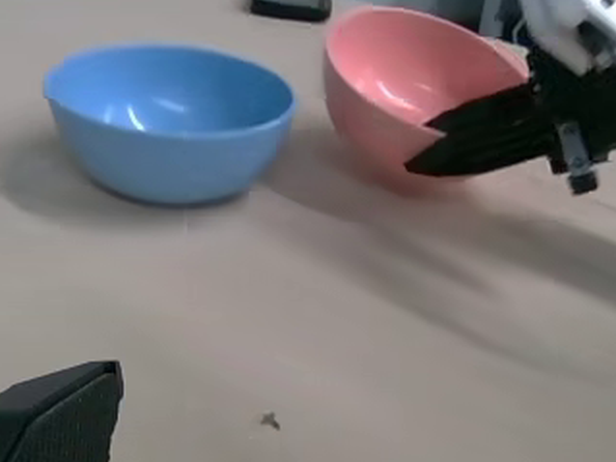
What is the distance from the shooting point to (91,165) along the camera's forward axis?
0.418 meters

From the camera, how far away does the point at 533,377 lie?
33.8 centimetres

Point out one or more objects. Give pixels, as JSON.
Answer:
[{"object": "tilted pink bowl", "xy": [400, 84]}]

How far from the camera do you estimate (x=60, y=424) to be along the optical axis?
79mm

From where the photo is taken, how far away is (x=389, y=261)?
1.339 ft

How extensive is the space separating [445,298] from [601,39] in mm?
143

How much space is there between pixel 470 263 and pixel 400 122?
87 mm

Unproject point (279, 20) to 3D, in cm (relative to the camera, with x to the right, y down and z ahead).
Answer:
(-2.9, -21.2, 80.3)

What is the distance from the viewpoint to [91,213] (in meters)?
0.413

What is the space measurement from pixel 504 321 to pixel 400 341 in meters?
0.060

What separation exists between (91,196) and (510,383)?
0.247 m

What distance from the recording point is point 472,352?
34.8 cm

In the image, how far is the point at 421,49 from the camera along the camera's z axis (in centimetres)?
52.8

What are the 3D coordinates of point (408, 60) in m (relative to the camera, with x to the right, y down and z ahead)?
(0.067, -0.113, 0.527)

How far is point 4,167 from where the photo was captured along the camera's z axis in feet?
1.464
